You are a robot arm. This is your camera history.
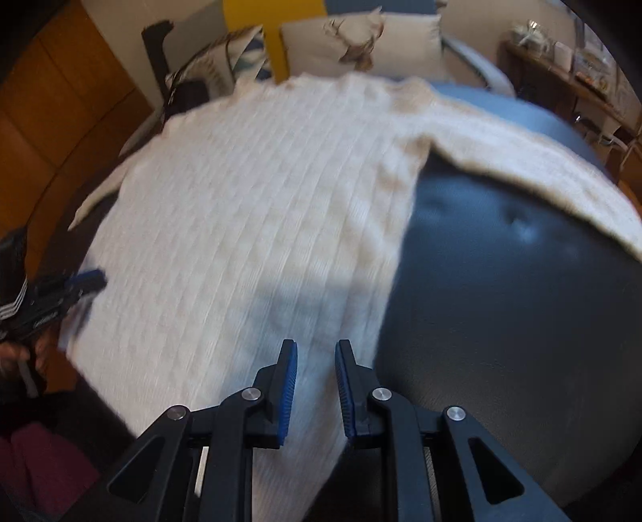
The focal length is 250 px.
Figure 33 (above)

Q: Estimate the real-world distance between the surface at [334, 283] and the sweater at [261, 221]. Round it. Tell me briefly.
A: About 9 cm.
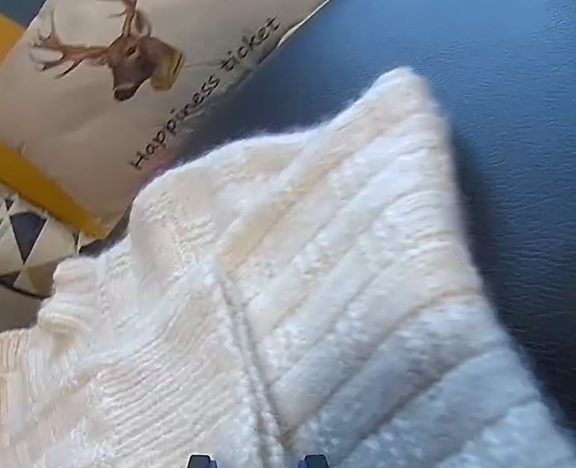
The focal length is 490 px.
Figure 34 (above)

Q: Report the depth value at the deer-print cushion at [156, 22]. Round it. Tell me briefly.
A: I'd say 55 cm.
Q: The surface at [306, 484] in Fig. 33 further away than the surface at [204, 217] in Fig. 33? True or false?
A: false
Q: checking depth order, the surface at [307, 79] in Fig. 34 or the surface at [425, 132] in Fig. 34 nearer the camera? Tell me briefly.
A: The surface at [425, 132] in Fig. 34 is in front.
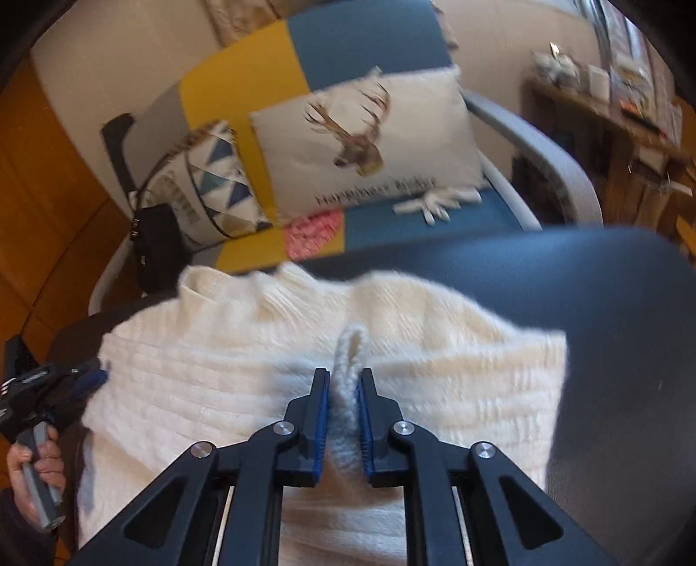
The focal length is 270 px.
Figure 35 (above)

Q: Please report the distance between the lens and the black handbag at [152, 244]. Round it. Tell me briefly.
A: Roughly 57 cm.
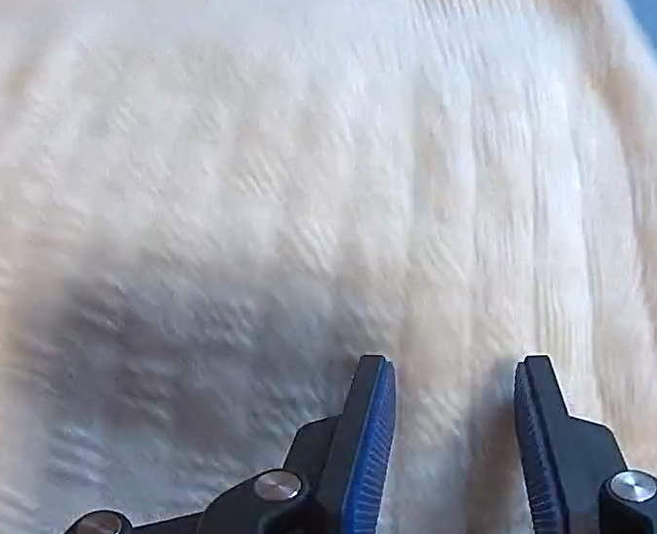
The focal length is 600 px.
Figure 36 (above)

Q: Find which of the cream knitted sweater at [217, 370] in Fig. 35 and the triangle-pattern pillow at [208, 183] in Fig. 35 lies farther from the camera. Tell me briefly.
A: That would be the triangle-pattern pillow.
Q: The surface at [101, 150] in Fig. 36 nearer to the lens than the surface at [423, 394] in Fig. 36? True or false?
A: false
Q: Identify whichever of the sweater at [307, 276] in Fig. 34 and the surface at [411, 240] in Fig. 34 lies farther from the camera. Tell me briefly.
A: I think the sweater at [307, 276] in Fig. 34.
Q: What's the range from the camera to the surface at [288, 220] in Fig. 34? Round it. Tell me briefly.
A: Close to 15 cm.
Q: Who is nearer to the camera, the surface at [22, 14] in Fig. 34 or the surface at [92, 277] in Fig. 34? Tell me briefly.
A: Closer: the surface at [92, 277] in Fig. 34
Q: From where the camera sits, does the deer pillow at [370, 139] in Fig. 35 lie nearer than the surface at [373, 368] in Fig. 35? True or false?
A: false
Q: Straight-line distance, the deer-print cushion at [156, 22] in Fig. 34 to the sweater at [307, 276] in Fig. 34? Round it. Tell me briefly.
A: Roughly 53 cm in a straight line.
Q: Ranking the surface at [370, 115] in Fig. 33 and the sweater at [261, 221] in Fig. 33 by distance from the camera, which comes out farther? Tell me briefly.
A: Probably the surface at [370, 115] in Fig. 33.
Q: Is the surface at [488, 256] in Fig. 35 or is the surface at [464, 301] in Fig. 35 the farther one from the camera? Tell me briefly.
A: My answer is the surface at [488, 256] in Fig. 35.
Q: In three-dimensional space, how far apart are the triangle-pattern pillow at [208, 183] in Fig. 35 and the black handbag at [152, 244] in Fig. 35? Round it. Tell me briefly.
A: I get 22 cm.
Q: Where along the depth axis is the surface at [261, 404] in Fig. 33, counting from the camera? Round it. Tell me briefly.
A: Close to 7 cm.
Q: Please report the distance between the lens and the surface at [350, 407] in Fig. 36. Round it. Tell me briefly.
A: Depth: 10 cm.
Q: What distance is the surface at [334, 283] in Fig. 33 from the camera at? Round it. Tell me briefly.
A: 17 cm.
